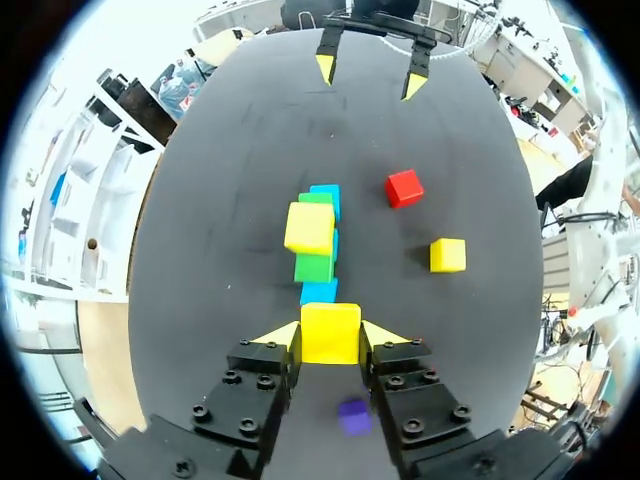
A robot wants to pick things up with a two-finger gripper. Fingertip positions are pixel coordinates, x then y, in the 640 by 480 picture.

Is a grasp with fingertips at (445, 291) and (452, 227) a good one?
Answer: Yes

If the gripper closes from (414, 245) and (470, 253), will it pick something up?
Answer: Yes

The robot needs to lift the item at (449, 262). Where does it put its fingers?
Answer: [[434, 224], [451, 291]]

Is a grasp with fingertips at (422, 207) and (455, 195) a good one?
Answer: No

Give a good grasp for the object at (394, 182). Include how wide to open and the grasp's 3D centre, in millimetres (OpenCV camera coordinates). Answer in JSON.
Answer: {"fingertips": [[371, 178], [430, 210]], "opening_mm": 79, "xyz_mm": [83, -59, 229]}

